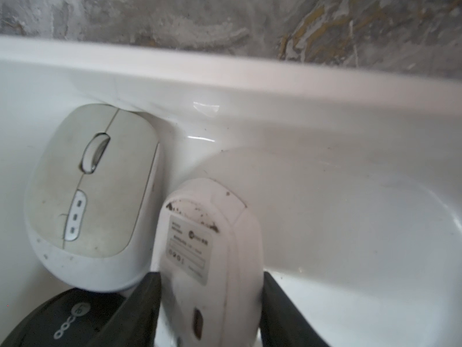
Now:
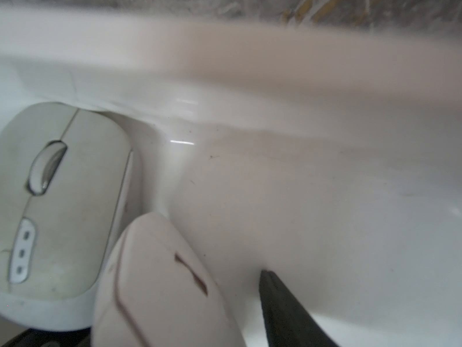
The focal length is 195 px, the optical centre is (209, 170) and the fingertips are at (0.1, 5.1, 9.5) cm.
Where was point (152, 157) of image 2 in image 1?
[172, 150]
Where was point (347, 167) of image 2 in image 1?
[336, 160]
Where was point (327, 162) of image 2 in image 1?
[320, 155]
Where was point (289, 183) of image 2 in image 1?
[288, 173]
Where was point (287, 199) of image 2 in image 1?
[286, 186]
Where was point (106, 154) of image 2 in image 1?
[139, 144]
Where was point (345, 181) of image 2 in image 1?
[335, 172]
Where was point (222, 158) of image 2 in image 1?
[231, 151]
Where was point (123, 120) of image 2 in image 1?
[152, 119]
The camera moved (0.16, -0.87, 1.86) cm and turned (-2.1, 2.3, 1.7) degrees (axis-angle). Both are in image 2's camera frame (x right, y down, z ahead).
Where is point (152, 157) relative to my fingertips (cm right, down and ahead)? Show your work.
In image 1: (172, 150)
Lens distortion: small
Without the rotation = (172, 150) rotated by (2.1, -2.3, -1.7) degrees = (163, 144)
Shift in y = 144 - 157 = -13 px
Pixels from centre = 144 - 170 = -26 px
Depth = (focal length * move down - pixels from centre * move ahead) / shift = (195 * (-0.87) - (-26) * 1.86) / (-13) = (-169.65 - (-48.36)) / (-13) = -121.29 / (-13) = 9.3 cm
Right of the camera = (x - centre x) * depth / focal length = (152 - 209) * 9.3 / 195 = -2.7 cm
Down from the camera = (y - centre y) * depth / focal length = (157 - 170) * 9.3 / 195 = -0.6 cm
From the fingertips = (right, down, depth) - fingertips = (-2.7, -0.6, 9.3) - (0.1, 5.1, 9.5) = (-2.8, -5.7, -0.2) cm
Between the fingers? no
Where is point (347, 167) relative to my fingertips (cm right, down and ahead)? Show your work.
In image 1: (336, 160)
Lens distortion: small
Without the rotation = (336, 160) rotated by (2.1, -2.3, -1.7) degrees = (325, 150)
Shift in x = 325 - 347 = -22 px
Pixels from centre = 325 - 209 = 116 px
Depth = (focal length * move right - pixels from centre * move ahead) / shift = (195 * 0.16 - 116 * 1.86) / (-22) = (31.2 - 215.76) / (-22) = -184.56 / (-22) = 8.4 cm
Right of the camera = (x - centre x) * depth / focal length = (347 - 209) * 8.4 / 195 = 5.9 cm
Down from the camera = (y - centre y) * depth / focal length = (167 - 170) * 8.4 / 195 = -0.1 cm
From the fingertips = (right, down, depth) - fingertips = (5.9, -0.1, 8.4) - (0.1, 5.1, 9.5) = (5.8, -5.2, -1.1) cm
Between the fingers? no
